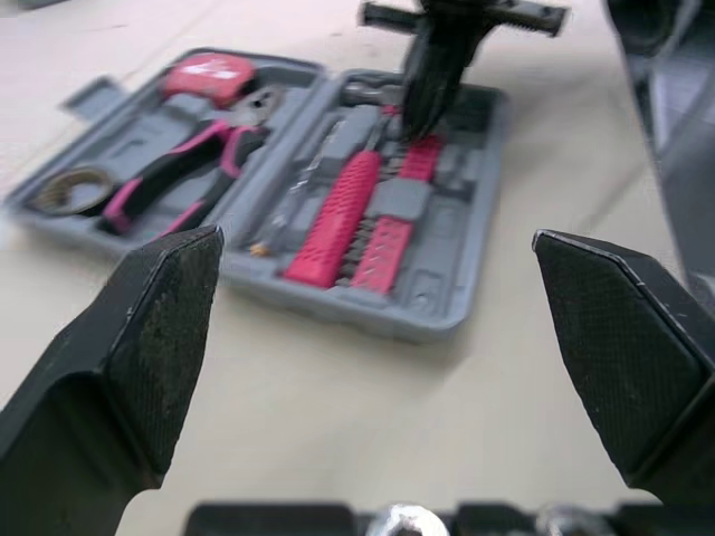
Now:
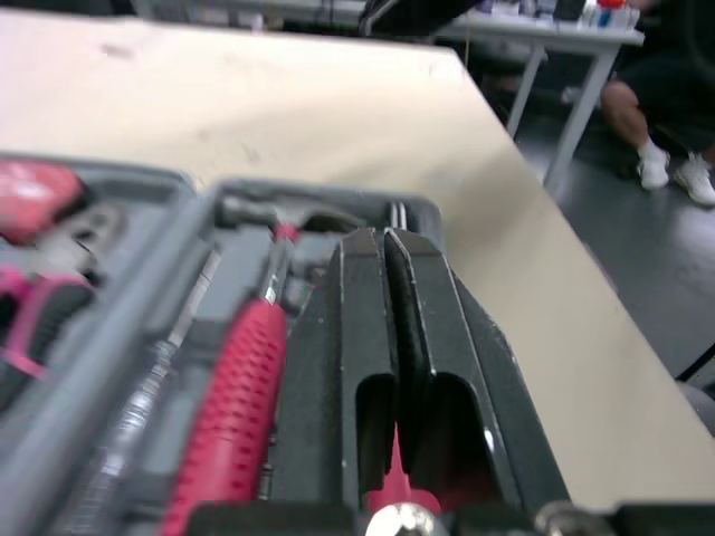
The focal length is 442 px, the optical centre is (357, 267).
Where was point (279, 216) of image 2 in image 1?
[386, 99]
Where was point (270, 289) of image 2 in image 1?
[372, 143]
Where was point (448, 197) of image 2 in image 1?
[534, 95]
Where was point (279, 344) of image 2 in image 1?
[372, 174]
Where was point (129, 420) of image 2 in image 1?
[285, 205]
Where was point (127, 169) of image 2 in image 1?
[284, 60]
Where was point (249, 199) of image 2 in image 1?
[366, 85]
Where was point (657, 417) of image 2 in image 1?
hidden
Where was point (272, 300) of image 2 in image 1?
[372, 151]
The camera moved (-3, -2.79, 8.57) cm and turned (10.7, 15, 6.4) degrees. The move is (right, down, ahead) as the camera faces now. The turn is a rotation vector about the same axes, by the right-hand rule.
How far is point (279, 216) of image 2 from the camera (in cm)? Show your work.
In image 1: (386, 99)
Lens distortion: small
Corrected for the turn = (386, 99) rotated by (-10.7, -15, -6.4) degrees = (256, 190)
Shift in y = 190 − 216 = -26 px
Pixels from centre = 190 − 267 = -77 px
Depth = (focal length × move down − pixels from centre × move ahead) ÷ shift = (442 × (-2.79) − (-77) × 8.57) ÷ (-26) = (-1233.18 − (-659.89)) ÷ (-26) = -573.29 ÷ (-26) = 22.0 cm
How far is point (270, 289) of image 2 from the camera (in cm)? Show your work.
In image 1: (372, 143)
Lens distortion: small
Corrected for the turn = (372, 143) rotated by (-10.7, -15, -6.4) degrees = (246, 232)
Shift in y = 232 − 289 = -57 px
Pixels from centre = 232 − 267 = -35 px
Depth = (focal length × move down − pixels from centre × move ahead) ÷ shift = (442 × (-2.79) − (-35) × 8.57) ÷ (-57) = (-1233.18 − (-299.95)) ÷ (-57) = -933.23 ÷ (-57) = 16.4 cm
